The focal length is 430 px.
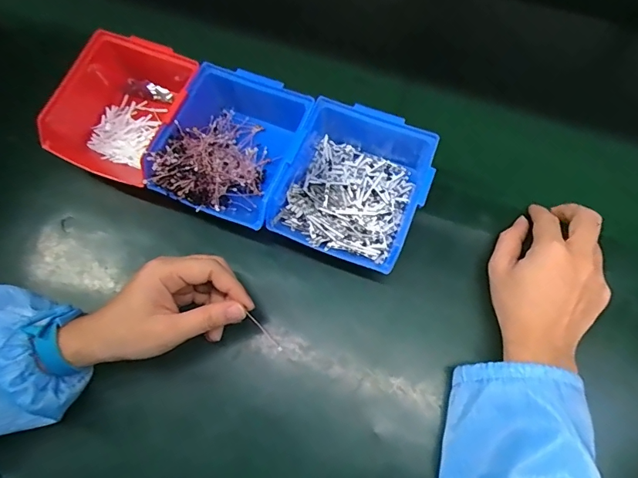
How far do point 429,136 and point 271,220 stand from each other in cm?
16.3

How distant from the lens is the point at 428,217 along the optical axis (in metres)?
0.428

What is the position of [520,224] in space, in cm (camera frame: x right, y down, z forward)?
(19.2, -1.4, 41.3)

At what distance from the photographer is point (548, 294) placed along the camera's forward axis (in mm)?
356

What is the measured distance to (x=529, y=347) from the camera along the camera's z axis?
1.172ft

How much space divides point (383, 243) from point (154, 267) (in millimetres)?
202

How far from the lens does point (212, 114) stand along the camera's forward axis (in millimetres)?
458

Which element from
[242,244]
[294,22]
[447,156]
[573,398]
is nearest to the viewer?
[573,398]

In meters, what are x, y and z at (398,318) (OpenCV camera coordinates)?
(0.076, 0.076, 0.414)

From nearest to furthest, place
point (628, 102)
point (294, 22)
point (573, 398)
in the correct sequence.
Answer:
point (573, 398), point (294, 22), point (628, 102)

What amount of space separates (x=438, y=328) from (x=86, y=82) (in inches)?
17.38

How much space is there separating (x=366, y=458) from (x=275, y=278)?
0.183 m

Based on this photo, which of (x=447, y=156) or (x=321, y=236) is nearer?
(x=321, y=236)

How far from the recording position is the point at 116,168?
46.2 centimetres

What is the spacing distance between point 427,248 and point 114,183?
32.3 centimetres

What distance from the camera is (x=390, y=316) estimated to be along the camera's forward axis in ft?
1.362

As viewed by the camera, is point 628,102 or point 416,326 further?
point 628,102

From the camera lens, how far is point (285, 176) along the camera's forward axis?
39.2 centimetres

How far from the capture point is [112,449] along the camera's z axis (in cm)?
38.4

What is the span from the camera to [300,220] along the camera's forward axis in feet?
1.354

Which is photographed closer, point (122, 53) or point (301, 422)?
point (301, 422)

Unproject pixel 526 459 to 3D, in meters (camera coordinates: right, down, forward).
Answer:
(0.148, 0.157, 0.309)

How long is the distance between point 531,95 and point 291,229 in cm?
80.2
